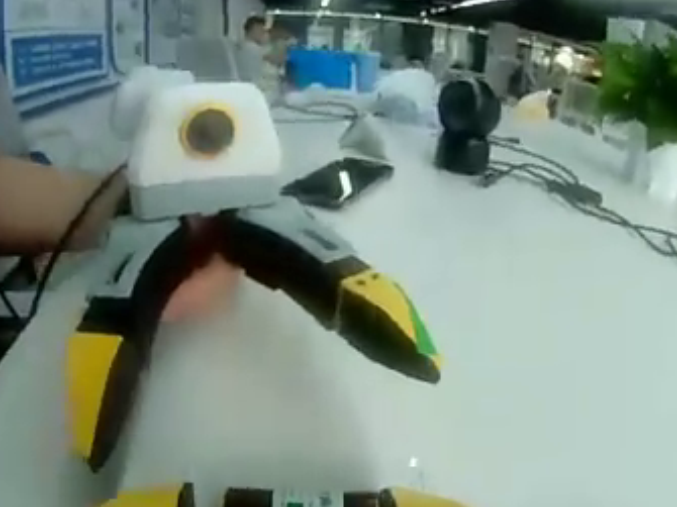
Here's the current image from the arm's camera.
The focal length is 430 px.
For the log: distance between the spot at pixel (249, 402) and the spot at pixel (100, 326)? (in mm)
Approximately 87 millimeters.
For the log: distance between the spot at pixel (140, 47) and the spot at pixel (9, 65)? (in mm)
Approximately 1676 millimeters.
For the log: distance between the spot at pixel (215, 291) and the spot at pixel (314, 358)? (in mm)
Approximately 78 millimeters.
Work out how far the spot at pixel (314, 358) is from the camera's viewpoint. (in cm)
Maybe 23.5 centimeters.
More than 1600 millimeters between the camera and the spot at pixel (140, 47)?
Yes.
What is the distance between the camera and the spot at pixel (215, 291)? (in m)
Close to 0.261 meters.
